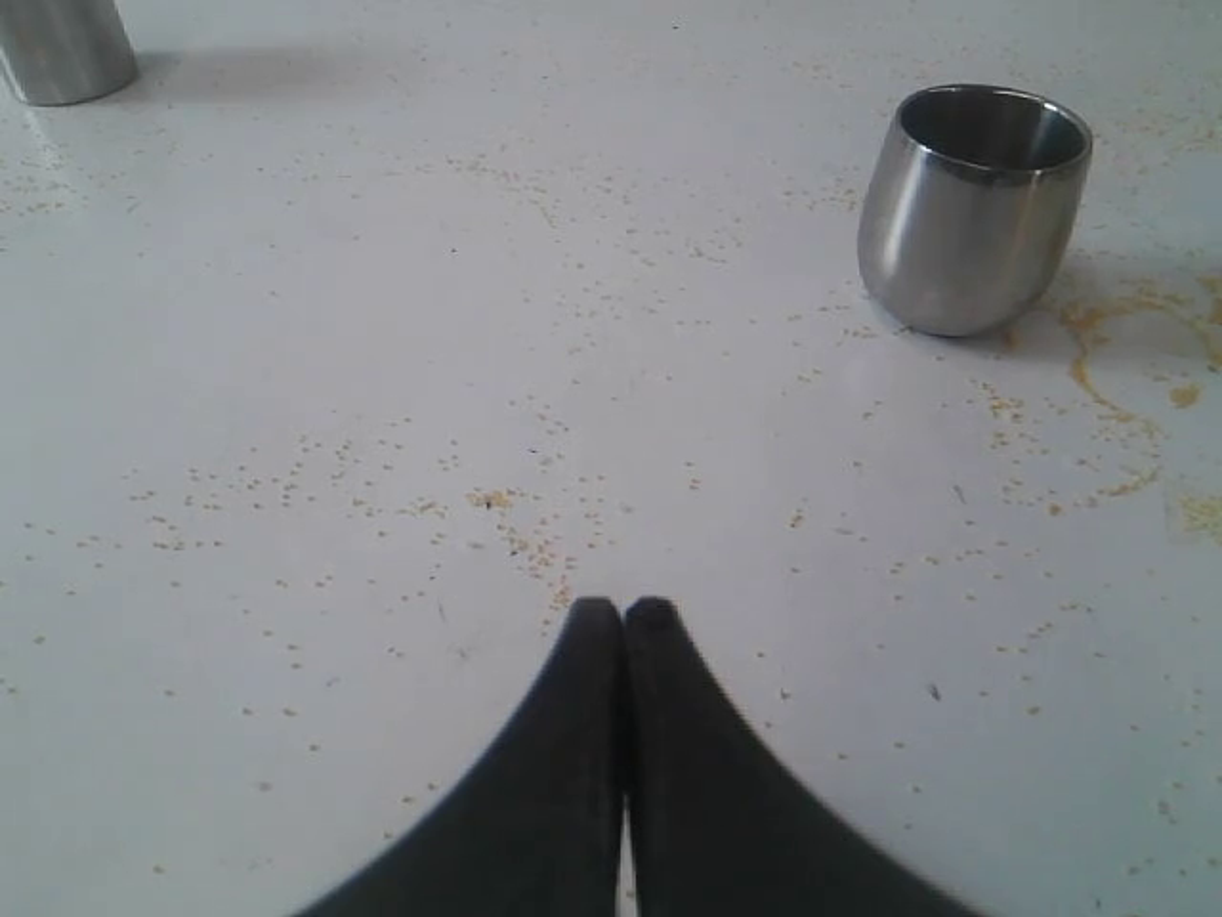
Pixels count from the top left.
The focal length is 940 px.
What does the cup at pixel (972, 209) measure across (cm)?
Just about 7 centimetres.
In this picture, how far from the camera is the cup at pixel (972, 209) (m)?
Estimated at 0.32 metres.
